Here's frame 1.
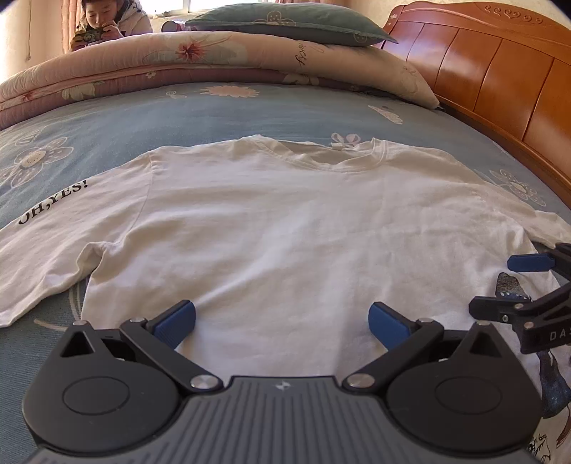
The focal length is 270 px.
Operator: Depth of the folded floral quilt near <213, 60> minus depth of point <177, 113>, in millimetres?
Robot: approximately 215 millimeters
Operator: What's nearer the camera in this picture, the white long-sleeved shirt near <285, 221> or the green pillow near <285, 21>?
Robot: the white long-sleeved shirt
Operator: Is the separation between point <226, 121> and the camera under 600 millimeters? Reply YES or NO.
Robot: YES
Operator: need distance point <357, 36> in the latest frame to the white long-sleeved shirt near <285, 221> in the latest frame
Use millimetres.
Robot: approximately 894 millimeters
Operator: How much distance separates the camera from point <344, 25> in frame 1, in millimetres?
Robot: approximately 672 millimeters
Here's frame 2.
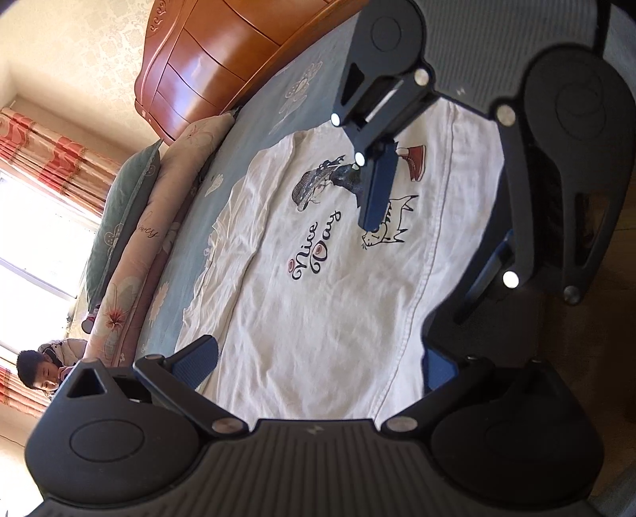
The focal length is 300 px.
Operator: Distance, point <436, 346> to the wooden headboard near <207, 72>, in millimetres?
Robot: approximately 1346 millimeters
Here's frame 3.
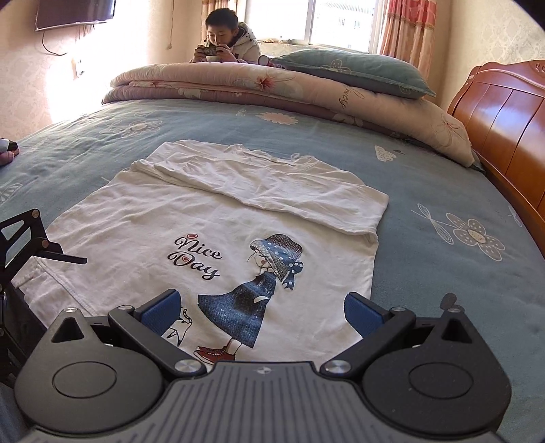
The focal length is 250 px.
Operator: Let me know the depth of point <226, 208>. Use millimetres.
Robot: approximately 375 millimeters
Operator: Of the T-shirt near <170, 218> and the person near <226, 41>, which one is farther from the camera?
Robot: the person
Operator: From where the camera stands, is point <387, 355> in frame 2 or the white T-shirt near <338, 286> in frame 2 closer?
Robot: point <387, 355> in frame 2
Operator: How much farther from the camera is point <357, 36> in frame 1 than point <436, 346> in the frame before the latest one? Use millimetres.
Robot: 591 millimeters
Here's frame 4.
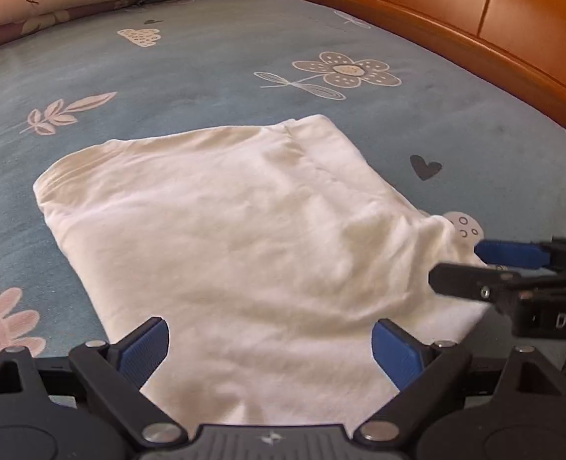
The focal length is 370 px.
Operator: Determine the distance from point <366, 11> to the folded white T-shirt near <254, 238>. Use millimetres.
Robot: approximately 777 millimeters
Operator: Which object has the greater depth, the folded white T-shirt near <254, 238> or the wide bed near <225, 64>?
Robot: the wide bed
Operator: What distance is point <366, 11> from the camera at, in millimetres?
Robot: approximately 760 millimeters
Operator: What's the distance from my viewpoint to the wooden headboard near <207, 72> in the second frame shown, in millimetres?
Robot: approximately 1001 millimeters
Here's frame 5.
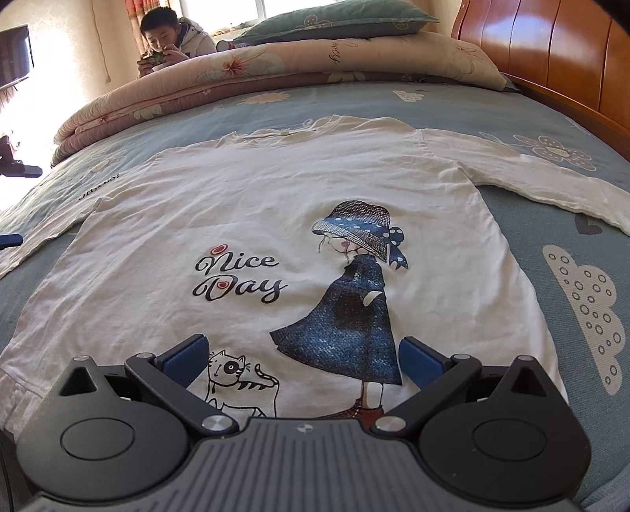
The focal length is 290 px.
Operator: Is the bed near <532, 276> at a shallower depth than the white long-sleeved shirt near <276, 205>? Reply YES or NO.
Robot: YES
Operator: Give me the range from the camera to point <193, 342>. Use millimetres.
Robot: approximately 114 millimeters
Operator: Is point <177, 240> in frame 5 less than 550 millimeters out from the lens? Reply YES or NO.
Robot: YES
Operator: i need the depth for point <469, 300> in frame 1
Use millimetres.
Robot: approximately 169 millimeters
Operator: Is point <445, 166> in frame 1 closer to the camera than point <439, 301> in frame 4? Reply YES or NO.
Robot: NO
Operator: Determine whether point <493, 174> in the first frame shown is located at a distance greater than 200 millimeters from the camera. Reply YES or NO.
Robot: YES
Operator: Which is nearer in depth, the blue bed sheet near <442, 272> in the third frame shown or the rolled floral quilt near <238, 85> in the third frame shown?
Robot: the blue bed sheet
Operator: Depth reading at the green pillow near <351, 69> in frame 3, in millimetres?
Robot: approximately 843 millimeters
